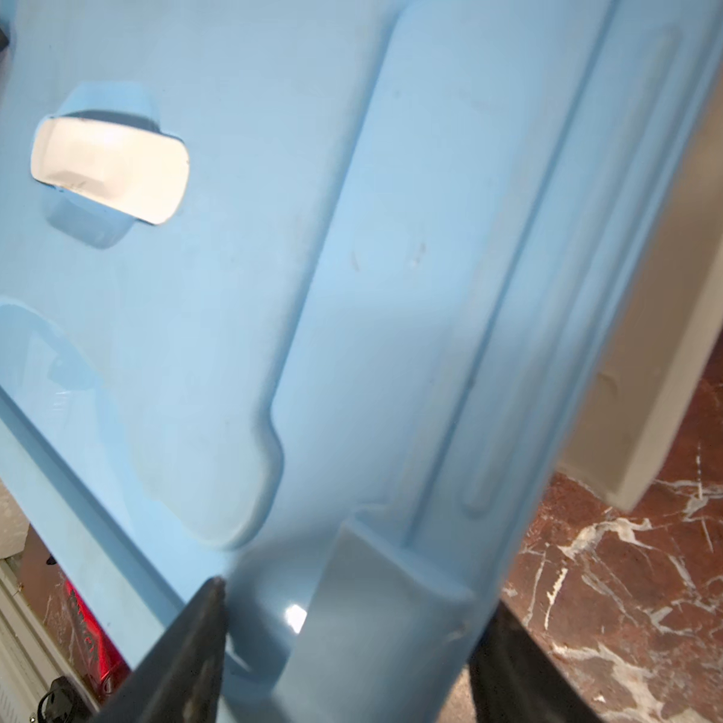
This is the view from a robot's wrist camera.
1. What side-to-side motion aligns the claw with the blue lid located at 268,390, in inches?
Left by 0.6 in.
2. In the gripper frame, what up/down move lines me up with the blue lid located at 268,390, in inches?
Up by 1.6 in.
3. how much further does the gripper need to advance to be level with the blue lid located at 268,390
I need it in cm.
2.0 cm.
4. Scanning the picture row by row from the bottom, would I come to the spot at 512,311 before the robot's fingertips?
No.
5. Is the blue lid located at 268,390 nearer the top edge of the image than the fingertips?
Yes.
